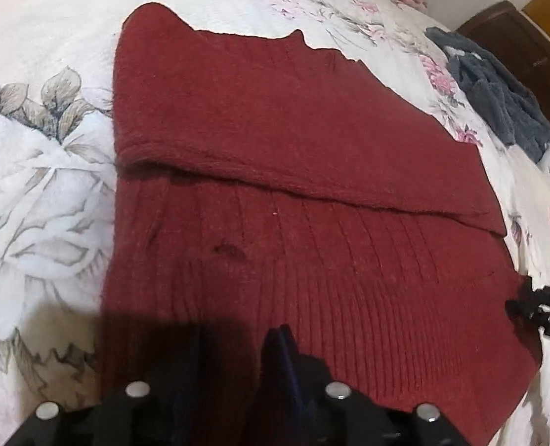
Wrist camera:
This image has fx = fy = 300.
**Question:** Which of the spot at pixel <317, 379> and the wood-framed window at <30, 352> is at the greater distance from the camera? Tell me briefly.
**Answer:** The camera can't see the wood-framed window from here.

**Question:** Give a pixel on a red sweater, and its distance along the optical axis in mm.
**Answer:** <287, 243>, 163 mm

